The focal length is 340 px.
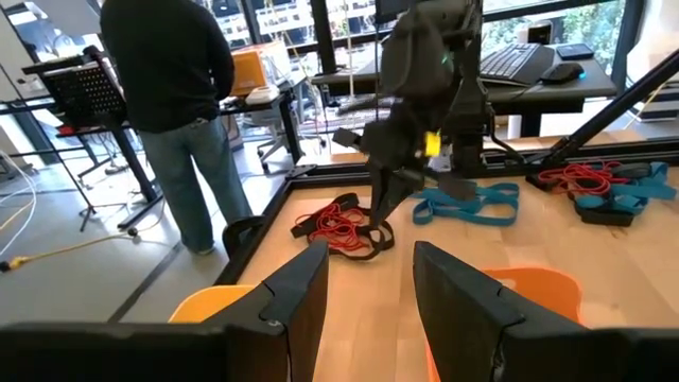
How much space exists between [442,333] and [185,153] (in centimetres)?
173.5

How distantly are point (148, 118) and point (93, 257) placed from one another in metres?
1.375

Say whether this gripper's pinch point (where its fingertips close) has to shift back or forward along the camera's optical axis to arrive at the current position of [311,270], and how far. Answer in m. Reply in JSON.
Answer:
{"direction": "back", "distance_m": 0.029}

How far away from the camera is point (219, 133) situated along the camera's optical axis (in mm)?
1620

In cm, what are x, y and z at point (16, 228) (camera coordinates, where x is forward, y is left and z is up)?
(284.4, 273.0, -28.7)

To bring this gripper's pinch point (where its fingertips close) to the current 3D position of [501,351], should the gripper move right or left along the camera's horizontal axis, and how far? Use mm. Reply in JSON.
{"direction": "right", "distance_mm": 17}

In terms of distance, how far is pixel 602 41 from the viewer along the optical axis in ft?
9.352

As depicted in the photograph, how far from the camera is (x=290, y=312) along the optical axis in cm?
6.2

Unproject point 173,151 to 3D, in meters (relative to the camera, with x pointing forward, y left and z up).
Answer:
(1.576, 0.780, 0.199)

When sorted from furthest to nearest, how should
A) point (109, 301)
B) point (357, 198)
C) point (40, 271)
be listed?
point (40, 271) > point (109, 301) > point (357, 198)

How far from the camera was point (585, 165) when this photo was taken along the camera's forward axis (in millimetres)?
589

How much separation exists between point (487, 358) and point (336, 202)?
0.563 m

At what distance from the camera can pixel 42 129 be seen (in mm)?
3375

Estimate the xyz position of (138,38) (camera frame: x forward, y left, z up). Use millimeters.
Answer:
(1317, 791, 603)

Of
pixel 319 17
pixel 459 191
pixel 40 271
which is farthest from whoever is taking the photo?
pixel 40 271

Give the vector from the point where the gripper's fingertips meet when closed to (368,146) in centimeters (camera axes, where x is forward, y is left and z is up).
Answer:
(25.8, -1.8, 7.0)

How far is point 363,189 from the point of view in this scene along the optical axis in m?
0.688

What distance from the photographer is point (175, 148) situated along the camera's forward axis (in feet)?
5.158

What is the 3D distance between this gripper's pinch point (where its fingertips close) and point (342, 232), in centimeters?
43.6

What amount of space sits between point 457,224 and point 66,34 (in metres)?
3.571

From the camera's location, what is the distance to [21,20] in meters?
2.806

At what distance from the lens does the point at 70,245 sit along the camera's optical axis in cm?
245.9

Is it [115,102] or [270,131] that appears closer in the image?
[115,102]

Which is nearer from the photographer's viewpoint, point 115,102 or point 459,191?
point 459,191

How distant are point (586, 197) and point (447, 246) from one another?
8.72 inches

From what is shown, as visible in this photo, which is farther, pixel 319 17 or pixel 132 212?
pixel 132 212

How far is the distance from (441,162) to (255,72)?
1656mm
